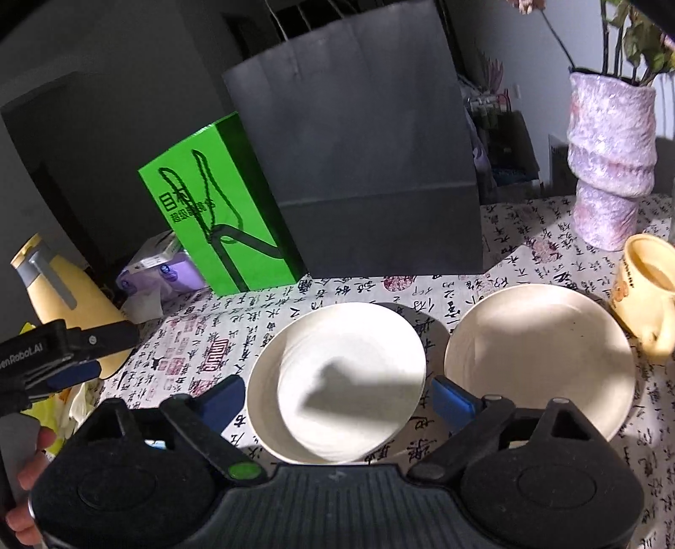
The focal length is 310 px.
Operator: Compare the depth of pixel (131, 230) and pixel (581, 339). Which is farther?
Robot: It would be pixel (131, 230).
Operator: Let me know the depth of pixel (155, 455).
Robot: Pixel (155, 455) sits about 2.1 inches away.
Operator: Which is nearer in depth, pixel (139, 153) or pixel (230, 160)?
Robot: Looks like pixel (230, 160).
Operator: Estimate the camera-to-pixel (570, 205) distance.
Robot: Roughly 15.9 inches from the viewpoint.
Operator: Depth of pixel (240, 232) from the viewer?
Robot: Roughly 17.5 inches from the viewpoint.
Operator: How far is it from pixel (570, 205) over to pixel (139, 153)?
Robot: roughly 130.7 inches
